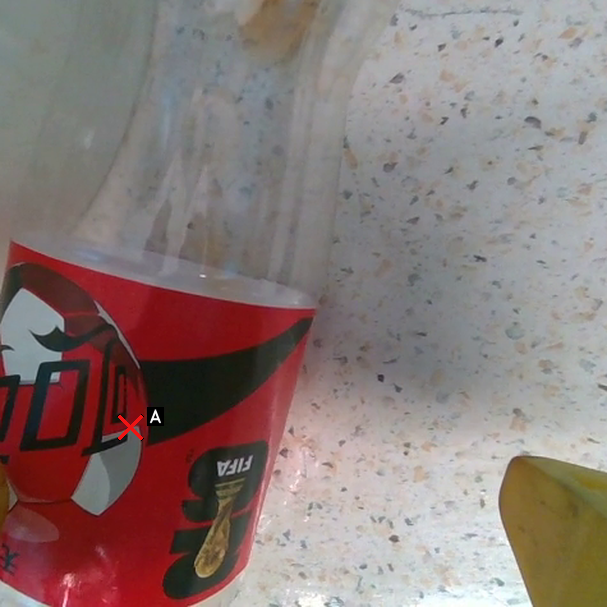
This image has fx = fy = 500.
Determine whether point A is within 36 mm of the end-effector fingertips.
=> Yep
